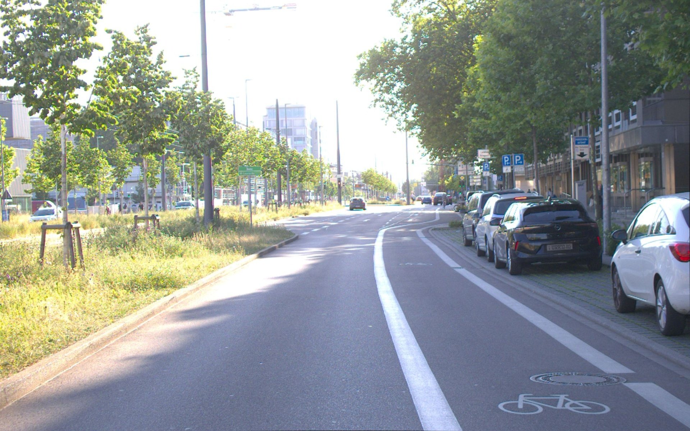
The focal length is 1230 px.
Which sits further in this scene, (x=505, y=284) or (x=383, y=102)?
(x=383, y=102)

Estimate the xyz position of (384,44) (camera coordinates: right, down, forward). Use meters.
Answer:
(2.61, -10.31, 76.81)

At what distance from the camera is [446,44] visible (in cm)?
7315

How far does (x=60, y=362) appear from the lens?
1094 centimetres

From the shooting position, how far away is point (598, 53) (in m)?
30.0

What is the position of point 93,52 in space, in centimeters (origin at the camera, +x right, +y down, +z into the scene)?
(-431, -272, 2129)

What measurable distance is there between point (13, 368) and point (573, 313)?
27.5ft

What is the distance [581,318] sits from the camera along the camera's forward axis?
15.9 meters

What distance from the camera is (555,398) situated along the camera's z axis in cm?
961

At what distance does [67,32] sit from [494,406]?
1450 cm

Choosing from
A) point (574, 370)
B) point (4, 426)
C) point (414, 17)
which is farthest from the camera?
point (414, 17)

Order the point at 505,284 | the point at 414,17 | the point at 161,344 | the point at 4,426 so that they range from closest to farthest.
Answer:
1. the point at 4,426
2. the point at 161,344
3. the point at 505,284
4. the point at 414,17

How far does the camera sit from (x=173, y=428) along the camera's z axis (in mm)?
8455

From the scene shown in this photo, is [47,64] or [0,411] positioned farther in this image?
[47,64]

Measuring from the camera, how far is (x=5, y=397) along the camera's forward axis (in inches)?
355

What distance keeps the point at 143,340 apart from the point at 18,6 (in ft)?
34.8

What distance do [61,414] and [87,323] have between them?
5.86 m

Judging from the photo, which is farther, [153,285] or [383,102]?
[383,102]

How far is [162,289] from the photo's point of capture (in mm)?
19733

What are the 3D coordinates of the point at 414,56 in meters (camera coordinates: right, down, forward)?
(4.45, -9.49, 75.94)

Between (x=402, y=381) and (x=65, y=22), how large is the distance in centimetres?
1254

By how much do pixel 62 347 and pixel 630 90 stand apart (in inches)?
822

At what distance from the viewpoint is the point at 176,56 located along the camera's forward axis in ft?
106
